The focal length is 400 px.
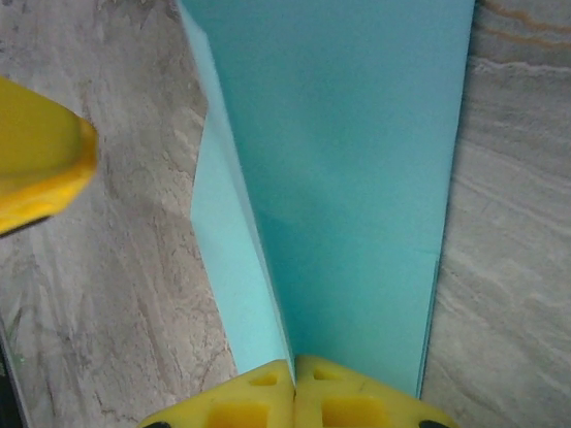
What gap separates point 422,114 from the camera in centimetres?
8.7

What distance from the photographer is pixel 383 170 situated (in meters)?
0.09

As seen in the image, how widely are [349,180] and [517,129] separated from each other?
0.04 meters

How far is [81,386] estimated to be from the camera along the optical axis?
0.21 metres

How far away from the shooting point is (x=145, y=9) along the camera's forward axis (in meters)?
0.21

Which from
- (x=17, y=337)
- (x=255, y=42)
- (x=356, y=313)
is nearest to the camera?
(x=356, y=313)

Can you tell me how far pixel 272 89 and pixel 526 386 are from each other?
0.10 metres

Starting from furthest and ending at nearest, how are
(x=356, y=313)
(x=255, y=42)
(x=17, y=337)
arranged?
(x=17, y=337) → (x=255, y=42) → (x=356, y=313)

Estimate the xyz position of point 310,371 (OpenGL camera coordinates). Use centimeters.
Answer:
(0.5, -3.2, -8.2)

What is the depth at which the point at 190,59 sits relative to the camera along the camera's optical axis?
0.554ft

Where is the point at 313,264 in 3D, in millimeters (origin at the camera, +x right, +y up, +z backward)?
(7, -13, -103)

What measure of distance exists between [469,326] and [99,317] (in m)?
0.18

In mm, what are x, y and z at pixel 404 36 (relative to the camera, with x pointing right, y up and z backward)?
(27, 40, -91)

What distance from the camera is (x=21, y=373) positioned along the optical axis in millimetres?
296

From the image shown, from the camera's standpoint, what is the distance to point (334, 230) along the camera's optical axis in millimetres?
100

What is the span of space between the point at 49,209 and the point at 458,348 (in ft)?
0.40

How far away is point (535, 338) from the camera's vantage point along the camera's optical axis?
6.7 cm

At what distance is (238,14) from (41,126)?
0.07 metres

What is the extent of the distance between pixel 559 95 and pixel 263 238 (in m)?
0.08

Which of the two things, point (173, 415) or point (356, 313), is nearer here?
point (173, 415)

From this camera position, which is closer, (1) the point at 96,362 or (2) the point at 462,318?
(2) the point at 462,318

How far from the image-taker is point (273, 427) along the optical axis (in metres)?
0.06
